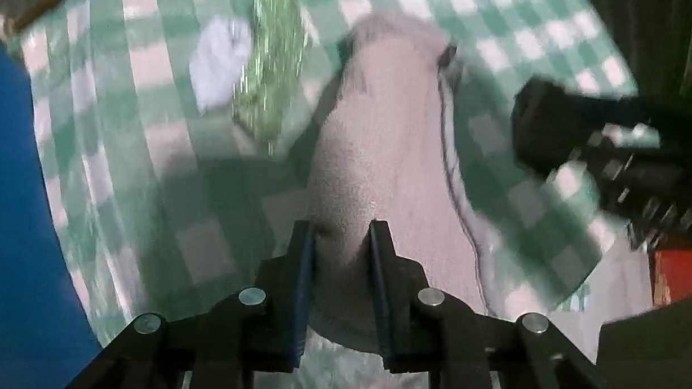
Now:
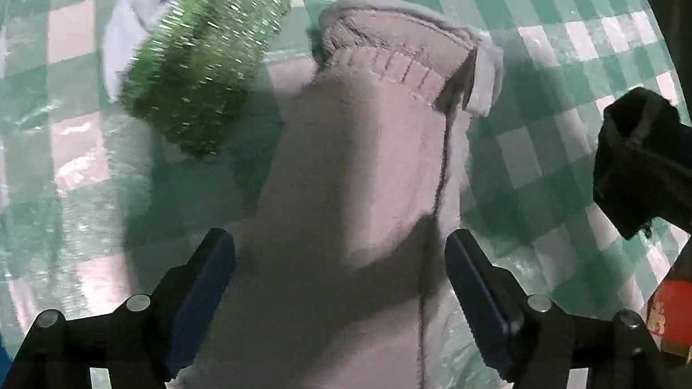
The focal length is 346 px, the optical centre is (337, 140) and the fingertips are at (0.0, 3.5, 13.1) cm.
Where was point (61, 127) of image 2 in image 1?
[153, 132]
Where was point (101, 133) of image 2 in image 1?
[188, 135]
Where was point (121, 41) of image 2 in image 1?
[209, 71]
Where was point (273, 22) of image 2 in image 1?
[303, 53]
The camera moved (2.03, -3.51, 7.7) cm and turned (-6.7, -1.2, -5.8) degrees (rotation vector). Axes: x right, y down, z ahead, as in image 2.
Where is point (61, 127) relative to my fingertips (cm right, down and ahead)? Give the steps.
In image 1: (153, 132)
Lens distortion: too large to triangulate
Estimated depth ≈ 13.0 cm
Right of the camera ≈ -13.6 cm
Down from the camera ≈ -0.7 cm
From the fingertips = (right, down, depth) - fingertips = (-13.6, -0.7, 13.0) - (0.0, 3.5, 13.1) = (-13.6, -4.2, -0.1) cm
If I closed now, would that point be between the fingertips? no
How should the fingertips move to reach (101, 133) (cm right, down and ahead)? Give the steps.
In image 1: (188, 135)
Lens distortion: too large to triangulate
Estimated depth ≈ 13.8 cm
Right of the camera ≈ -11.3 cm
Down from the camera ≈ -0.3 cm
From the fingertips = (right, down, depth) - fingertips = (-11.3, -0.3, 13.8) - (0.0, 3.5, 13.1) = (-11.3, -3.8, 0.7) cm
If I closed now, would that point be between the fingertips? no
